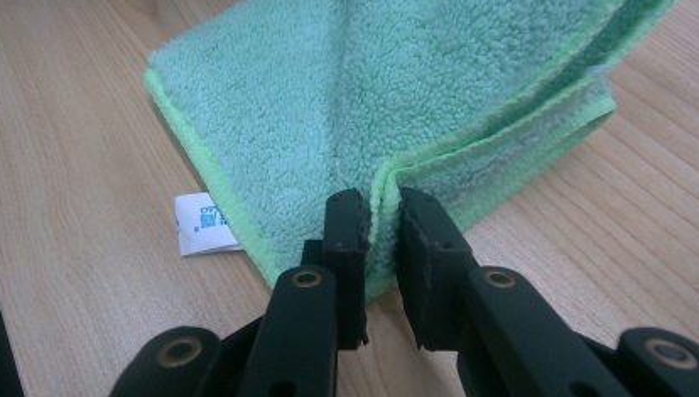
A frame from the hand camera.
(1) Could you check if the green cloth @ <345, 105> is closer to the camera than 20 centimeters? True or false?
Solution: true
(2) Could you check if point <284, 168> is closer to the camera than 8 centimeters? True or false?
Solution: false
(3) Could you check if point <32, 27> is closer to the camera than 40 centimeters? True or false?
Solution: true
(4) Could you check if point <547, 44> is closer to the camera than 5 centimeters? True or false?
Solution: false
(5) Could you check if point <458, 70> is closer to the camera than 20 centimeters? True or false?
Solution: true
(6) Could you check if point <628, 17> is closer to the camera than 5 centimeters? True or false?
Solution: false
